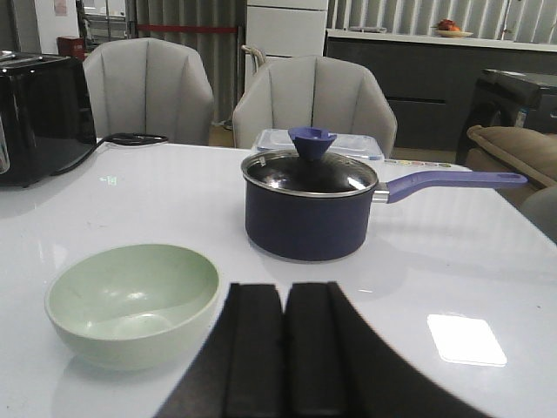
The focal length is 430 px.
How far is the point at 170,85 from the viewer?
1416mm

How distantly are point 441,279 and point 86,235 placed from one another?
43.2 centimetres

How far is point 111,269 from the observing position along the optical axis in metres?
0.406

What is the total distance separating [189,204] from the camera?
644 millimetres

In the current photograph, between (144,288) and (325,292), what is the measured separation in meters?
0.354

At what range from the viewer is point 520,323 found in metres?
0.428

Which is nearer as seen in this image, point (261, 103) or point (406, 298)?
point (406, 298)

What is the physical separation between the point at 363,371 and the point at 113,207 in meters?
0.593

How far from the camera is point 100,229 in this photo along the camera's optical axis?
0.556 meters

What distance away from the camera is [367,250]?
21.48 inches

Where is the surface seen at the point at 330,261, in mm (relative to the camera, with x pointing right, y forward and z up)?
(65, 513, -75)

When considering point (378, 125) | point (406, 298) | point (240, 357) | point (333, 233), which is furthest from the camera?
point (378, 125)

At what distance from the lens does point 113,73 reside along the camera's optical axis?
1.408 metres

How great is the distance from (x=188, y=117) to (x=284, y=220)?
1.004 metres

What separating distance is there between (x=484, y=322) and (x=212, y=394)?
0.423m

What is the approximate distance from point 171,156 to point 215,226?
312 mm

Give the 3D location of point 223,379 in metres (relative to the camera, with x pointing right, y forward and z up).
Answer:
(-0.009, 0.078, -0.032)

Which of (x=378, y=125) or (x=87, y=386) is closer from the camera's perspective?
(x=87, y=386)

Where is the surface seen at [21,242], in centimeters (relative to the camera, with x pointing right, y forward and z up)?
(-30.2, 51.4, -5.2)

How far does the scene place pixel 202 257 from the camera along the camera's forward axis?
1.319ft

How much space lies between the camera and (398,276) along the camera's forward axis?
0.494 m

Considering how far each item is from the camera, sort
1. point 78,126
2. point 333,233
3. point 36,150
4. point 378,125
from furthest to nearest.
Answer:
point 378,125, point 78,126, point 36,150, point 333,233

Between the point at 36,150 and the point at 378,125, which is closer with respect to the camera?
the point at 36,150
